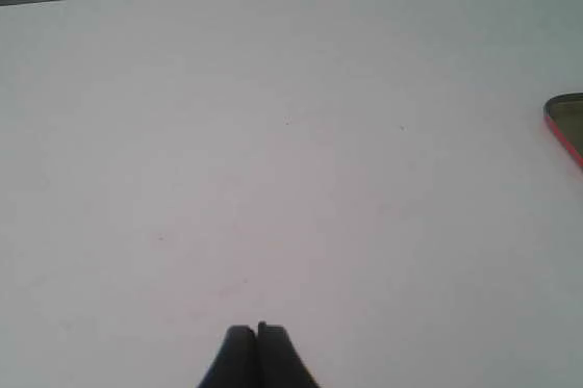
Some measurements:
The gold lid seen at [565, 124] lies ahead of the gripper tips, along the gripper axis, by 0.272 m.
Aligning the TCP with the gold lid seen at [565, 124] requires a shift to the right.
